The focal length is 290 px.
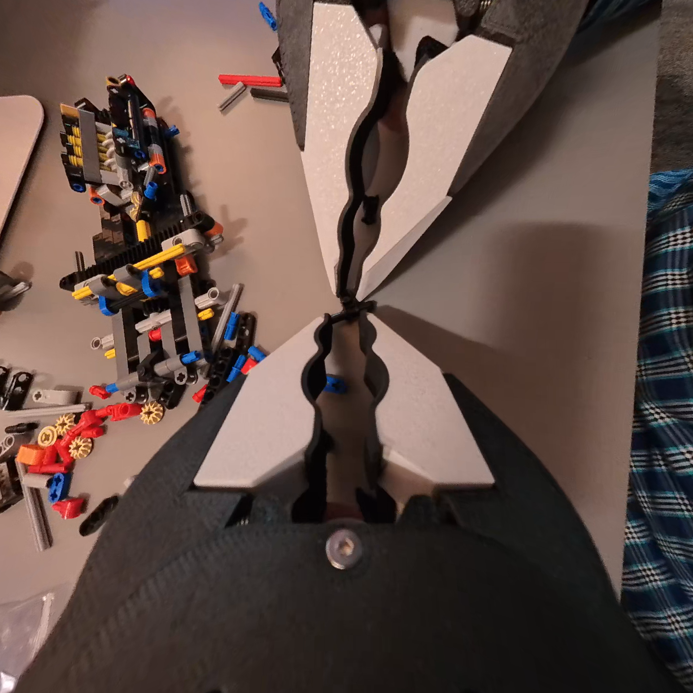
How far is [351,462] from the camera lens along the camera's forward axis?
141mm

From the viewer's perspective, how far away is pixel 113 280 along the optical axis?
15.3 cm

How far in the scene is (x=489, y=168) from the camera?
0.523 ft

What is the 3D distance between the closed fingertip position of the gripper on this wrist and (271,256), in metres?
0.06

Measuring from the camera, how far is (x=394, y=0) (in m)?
0.10

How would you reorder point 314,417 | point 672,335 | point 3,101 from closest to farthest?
point 314,417
point 672,335
point 3,101

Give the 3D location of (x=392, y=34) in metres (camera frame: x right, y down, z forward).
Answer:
(0.017, -0.114, 0.107)

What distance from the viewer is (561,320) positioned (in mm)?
138

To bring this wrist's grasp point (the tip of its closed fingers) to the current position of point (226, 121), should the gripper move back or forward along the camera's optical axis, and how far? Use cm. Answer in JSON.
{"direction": "forward", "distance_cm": 4.7}

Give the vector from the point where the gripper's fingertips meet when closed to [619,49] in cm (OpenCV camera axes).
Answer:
(15.0, -14.8, 0.8)

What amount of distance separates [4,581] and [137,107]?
0.922 ft

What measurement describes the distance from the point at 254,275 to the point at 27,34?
1.112ft

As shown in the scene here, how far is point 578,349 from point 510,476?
10.3cm

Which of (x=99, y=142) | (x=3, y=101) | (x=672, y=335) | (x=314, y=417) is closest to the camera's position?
(x=314, y=417)

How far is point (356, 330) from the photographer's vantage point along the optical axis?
15.4 centimetres

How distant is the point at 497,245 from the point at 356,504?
14.7cm

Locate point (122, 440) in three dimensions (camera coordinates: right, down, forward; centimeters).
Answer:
(-12.6, 5.3, 16.4)

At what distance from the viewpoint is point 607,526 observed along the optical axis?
4.69 inches

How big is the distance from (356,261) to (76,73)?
29.3 centimetres

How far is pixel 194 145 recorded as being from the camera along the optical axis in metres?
0.20

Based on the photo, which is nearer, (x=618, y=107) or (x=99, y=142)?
(x=618, y=107)

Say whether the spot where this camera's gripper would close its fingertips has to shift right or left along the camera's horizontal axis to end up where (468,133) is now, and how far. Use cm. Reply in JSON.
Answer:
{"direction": "right", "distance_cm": 4.1}

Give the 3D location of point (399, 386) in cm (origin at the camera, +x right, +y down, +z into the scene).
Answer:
(1.6, 1.2, 8.9)

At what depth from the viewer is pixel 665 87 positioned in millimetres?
921

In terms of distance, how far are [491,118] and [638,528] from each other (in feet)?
0.71

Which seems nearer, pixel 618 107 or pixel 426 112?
pixel 426 112

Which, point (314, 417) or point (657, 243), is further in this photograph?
point (657, 243)
